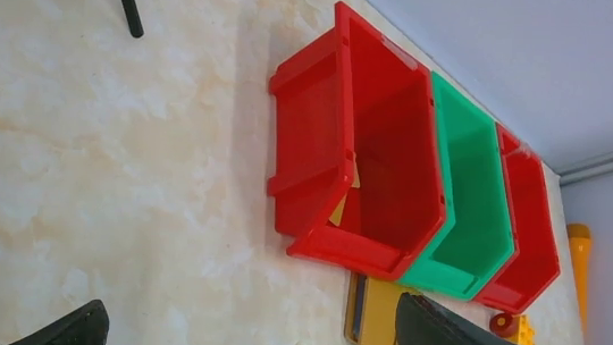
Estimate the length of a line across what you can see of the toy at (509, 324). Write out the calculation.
True span ≈ 5.2 cm
Opposite edges: (492, 317), (534, 335)
Apparent span = √((534 − 492)² + (335 − 317)²) = 46 px
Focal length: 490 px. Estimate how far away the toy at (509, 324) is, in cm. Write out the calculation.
Depth = focal length × true span / apparent span = 490 × 5.2 / 46 = 55.4 cm
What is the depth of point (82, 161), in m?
0.278
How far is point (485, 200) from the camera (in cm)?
47.8
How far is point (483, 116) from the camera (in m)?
0.475
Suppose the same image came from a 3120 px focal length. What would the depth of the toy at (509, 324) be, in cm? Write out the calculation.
Depth = focal length × true span / apparent span = 3120 × 5.2 / 46 = 352.7 cm
